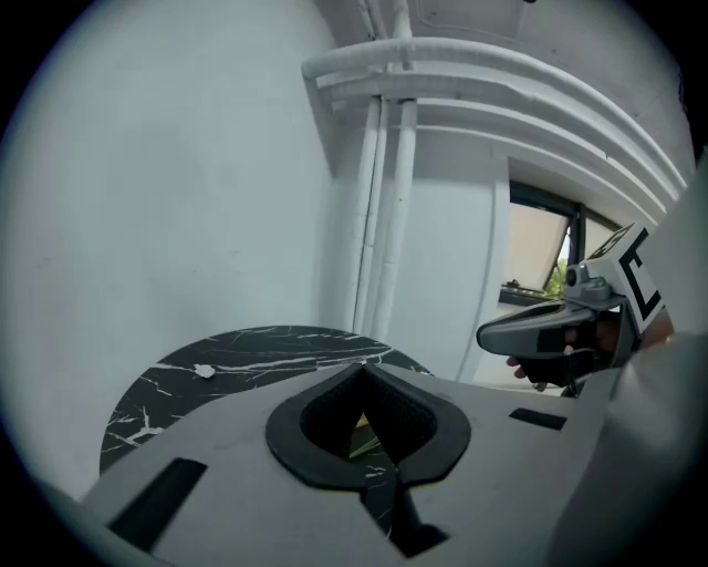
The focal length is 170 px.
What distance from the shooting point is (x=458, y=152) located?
73.7 cm

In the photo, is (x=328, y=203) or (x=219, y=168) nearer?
(x=219, y=168)

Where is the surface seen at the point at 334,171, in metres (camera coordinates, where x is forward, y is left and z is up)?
(0.975, 0.138, 0.738)

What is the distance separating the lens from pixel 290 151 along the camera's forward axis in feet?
2.026

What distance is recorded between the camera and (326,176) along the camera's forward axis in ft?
3.005

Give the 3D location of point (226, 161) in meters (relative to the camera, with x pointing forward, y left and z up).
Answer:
(0.387, 0.418, 0.395)

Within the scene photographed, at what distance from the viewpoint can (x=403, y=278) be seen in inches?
36.74

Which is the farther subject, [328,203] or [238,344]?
[328,203]

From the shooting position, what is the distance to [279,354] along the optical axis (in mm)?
456

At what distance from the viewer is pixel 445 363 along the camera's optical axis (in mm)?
929

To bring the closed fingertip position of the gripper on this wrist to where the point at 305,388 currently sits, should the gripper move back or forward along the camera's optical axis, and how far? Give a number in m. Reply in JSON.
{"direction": "back", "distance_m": 0.036}

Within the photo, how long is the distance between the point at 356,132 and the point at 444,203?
0.742 m

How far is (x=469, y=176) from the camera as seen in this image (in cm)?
74.6

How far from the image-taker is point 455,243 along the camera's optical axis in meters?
0.828

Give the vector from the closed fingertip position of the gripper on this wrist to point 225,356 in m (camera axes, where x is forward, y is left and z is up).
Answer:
(0.279, 0.385, -0.157)

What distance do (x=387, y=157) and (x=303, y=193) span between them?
1.551ft

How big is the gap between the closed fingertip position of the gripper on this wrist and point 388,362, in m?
0.435

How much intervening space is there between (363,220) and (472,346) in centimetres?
96.1

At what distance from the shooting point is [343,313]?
863 millimetres

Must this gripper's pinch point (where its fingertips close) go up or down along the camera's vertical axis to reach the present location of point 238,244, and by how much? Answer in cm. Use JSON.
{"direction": "up", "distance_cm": 19.3}

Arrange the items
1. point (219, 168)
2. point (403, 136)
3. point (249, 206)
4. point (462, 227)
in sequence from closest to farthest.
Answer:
point (219, 168) → point (249, 206) → point (403, 136) → point (462, 227)

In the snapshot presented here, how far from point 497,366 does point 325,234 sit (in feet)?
6.109

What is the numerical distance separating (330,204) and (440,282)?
0.821 metres

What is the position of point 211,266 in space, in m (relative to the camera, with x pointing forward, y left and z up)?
(0.439, 0.462, 0.054)

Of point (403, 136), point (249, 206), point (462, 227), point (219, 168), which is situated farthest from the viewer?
point (462, 227)

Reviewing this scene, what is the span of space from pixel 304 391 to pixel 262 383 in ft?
1.239
